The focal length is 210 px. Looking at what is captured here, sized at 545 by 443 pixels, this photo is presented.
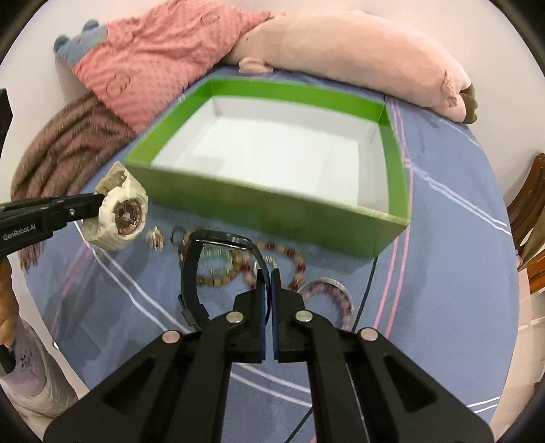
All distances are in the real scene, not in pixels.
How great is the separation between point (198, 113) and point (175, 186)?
16.2 centimetres

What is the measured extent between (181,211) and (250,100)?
0.20m

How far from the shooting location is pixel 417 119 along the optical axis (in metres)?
0.35

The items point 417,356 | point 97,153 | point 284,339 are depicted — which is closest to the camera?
point 284,339

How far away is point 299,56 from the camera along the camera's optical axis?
37.2 cm

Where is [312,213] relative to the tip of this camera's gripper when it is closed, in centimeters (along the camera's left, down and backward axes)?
(-3.3, -4.3, -3.0)

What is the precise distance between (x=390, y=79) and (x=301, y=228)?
0.43 m

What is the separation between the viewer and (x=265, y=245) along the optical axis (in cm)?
20.3

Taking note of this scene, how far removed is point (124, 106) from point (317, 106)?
0.33m

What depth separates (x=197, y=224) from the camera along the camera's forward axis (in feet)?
0.72

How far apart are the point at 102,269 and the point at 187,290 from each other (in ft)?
0.55

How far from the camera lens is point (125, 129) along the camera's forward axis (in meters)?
0.29

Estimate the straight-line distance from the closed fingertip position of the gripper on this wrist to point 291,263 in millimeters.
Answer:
69

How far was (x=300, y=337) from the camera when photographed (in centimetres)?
7.0

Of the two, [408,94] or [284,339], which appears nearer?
[284,339]

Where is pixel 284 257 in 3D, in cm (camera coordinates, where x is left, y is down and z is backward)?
(-1.5, 3.4, -19.9)

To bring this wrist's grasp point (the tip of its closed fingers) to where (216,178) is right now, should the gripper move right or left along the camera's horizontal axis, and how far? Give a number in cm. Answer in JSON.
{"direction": "left", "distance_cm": 4.2}

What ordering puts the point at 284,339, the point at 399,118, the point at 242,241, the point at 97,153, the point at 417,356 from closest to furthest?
the point at 284,339
the point at 242,241
the point at 417,356
the point at 97,153
the point at 399,118

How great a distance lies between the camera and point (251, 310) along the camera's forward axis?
0.278ft

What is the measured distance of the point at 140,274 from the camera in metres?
0.19

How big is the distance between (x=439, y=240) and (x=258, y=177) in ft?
0.80

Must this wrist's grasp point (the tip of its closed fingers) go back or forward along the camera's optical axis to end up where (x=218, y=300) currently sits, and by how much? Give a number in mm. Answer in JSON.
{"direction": "forward", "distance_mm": 49}

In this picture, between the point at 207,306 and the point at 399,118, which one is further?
the point at 399,118

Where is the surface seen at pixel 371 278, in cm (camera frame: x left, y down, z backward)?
(-10.1, 5.5, -18.4)

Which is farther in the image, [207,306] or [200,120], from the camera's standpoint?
[200,120]

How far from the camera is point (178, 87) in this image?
0.35m

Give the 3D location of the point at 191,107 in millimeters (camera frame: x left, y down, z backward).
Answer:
(112, -166, -256)
